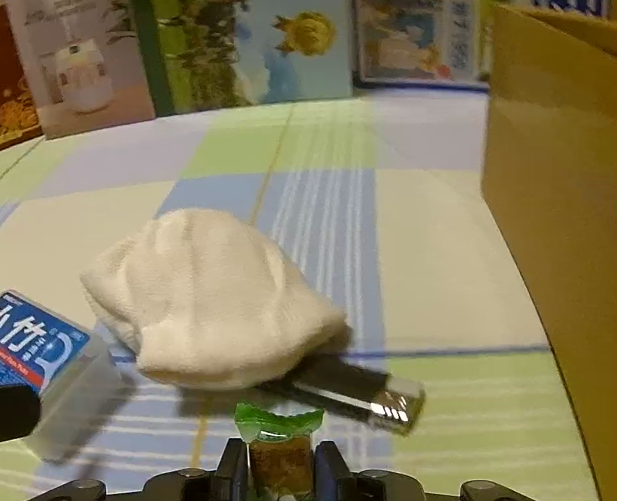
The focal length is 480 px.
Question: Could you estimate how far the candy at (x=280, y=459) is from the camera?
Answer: 131 millimeters.

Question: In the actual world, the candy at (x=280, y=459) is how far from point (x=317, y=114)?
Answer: 369 millimeters.

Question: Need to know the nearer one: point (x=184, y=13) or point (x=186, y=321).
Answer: Point (x=186, y=321).

